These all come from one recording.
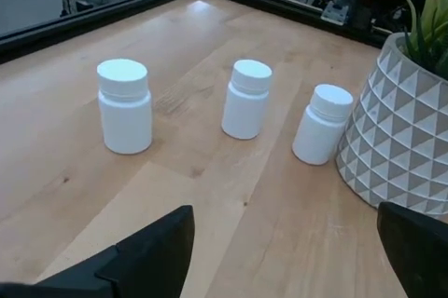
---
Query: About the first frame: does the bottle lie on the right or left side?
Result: left
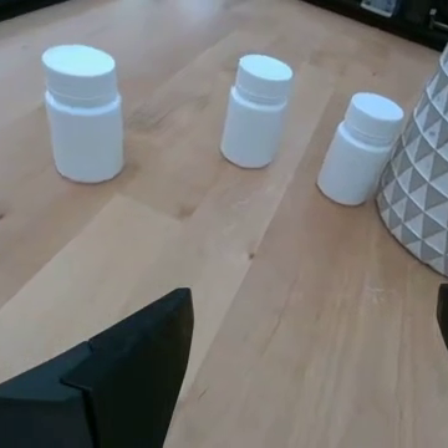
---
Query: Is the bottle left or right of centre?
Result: left
